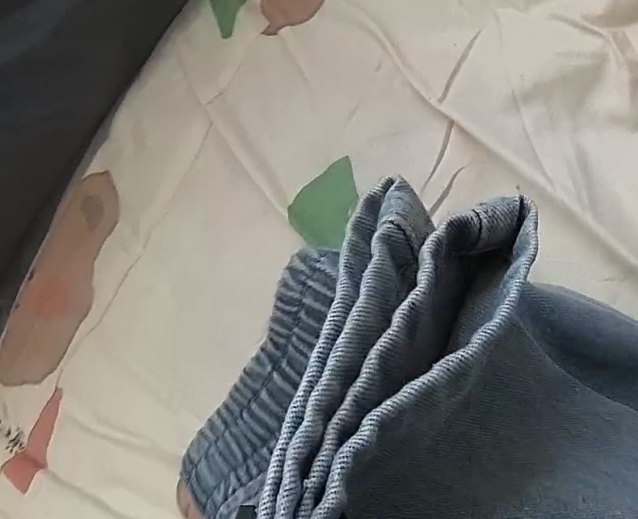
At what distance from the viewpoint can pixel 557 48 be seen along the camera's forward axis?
0.286 m

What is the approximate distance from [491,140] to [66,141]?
336 mm

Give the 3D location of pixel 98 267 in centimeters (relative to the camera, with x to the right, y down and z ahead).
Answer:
(-16.5, 0.3, 43.0)

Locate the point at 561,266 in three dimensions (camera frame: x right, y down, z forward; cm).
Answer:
(11.4, 0.0, 26.7)

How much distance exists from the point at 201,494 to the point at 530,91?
10.39 inches

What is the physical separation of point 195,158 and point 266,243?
9.6 cm

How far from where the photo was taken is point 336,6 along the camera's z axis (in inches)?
14.37

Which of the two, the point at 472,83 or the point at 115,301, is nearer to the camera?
the point at 472,83

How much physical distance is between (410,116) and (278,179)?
0.287 ft

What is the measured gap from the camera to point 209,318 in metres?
0.361

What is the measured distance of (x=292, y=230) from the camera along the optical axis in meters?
0.340

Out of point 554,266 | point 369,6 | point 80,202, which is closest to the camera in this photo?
point 554,266

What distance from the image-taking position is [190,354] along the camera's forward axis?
1.186 feet

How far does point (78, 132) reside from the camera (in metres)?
0.459

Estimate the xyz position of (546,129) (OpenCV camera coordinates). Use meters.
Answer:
(0.115, -0.069, 0.285)

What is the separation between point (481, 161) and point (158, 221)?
22.5 cm

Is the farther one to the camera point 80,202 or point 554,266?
point 80,202

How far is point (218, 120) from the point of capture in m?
0.396

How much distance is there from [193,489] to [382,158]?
0.199 meters

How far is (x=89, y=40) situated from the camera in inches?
16.10

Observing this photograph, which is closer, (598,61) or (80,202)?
(598,61)

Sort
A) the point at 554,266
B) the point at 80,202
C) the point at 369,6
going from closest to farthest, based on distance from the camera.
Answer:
the point at 554,266, the point at 369,6, the point at 80,202

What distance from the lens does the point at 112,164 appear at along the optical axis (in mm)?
450
